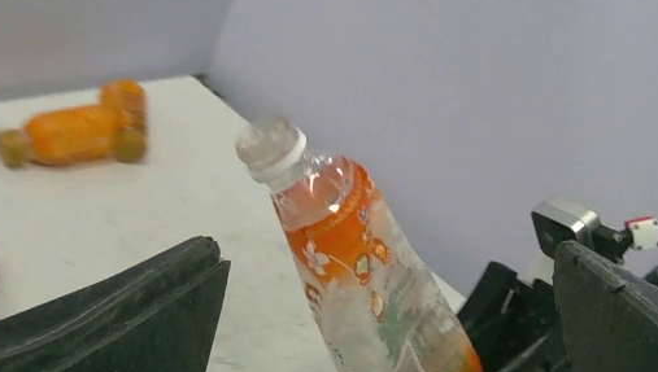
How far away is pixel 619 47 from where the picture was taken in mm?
691

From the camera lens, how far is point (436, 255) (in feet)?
3.00

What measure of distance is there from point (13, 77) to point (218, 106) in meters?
0.30

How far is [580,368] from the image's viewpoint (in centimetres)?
11.9

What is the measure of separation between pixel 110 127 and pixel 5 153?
4.54 inches

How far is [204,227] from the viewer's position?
0.74 m

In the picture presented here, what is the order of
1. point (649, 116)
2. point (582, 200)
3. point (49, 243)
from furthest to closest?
point (582, 200)
point (649, 116)
point (49, 243)

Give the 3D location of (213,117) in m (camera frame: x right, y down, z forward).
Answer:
(-0.184, -0.112, 0.952)

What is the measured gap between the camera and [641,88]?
0.69 metres

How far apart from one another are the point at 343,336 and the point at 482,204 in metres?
0.61

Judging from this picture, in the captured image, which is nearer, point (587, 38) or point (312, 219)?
point (312, 219)

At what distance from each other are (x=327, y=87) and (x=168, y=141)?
26.8 cm

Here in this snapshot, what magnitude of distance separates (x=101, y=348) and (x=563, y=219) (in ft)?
1.01

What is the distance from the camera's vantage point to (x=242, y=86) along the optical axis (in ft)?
3.44

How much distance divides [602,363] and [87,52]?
2.839 feet

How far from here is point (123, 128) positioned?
76.2 centimetres

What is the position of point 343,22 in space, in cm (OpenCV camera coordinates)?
(2.6, -26.0, 89.8)

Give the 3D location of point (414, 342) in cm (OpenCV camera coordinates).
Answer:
(4.7, 8.5, 30.0)

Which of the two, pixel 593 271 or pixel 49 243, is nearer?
pixel 593 271

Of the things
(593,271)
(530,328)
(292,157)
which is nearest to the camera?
(593,271)

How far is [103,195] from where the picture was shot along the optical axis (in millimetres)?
719

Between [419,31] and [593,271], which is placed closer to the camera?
[593,271]

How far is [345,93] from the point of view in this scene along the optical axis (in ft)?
3.05
